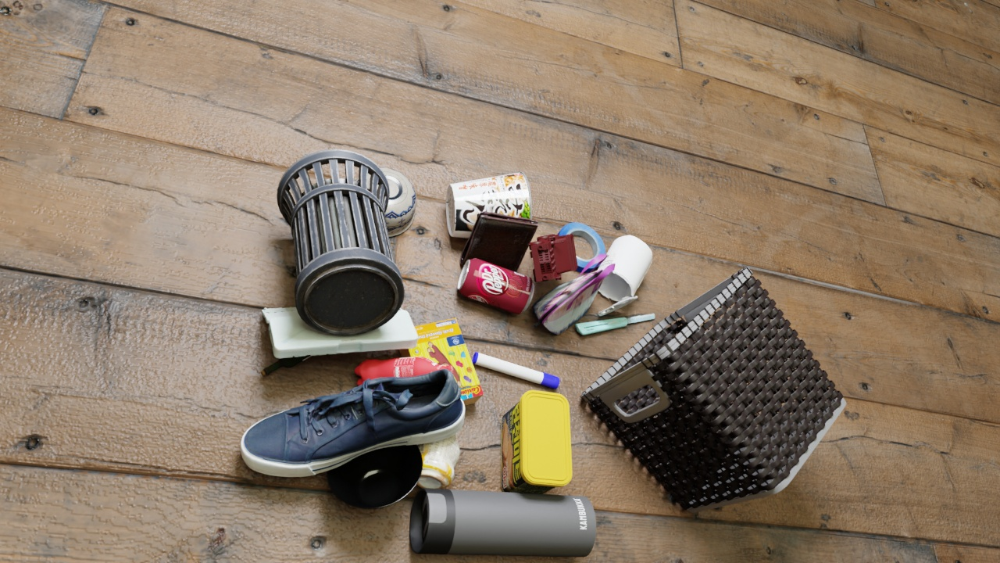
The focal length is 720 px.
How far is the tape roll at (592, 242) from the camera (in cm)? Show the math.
Edge pixels: (564, 225), (586, 267)
True size ≈ 8.4 cm
Apparent size = √((586 - 564)² + (267 - 225)²) = 47 px
Depth = focal length · true size / apparent size = 720 · 8.4 / 47 = 128.7 cm
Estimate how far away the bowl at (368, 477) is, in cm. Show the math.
Edge pixels: (330, 490), (422, 464)
True size ≈ 12.7 cm
Apparent size = √((422 - 330)² + (490 - 464)²) = 96 px
Depth = focal length · true size / apparent size = 720 · 12.7 / 96 = 95.2 cm
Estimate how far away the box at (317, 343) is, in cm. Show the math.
Edge pixels: (269, 335), (413, 324)
True size ≈ 20.4 cm
Apparent size = √((413 - 269)² + (335 - 324)²) = 144 px
Depth = focal length · true size / apparent size = 720 · 20.4 / 144 = 102.0 cm
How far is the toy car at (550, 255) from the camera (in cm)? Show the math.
Edge pixels: (550, 234), (557, 280)
True size ≈ 7.4 cm
Apparent size = √((557 - 550)² + (280 - 234)²) = 47 px
Depth = focal length · true size / apparent size = 720 · 7.4 / 47 = 113.4 cm
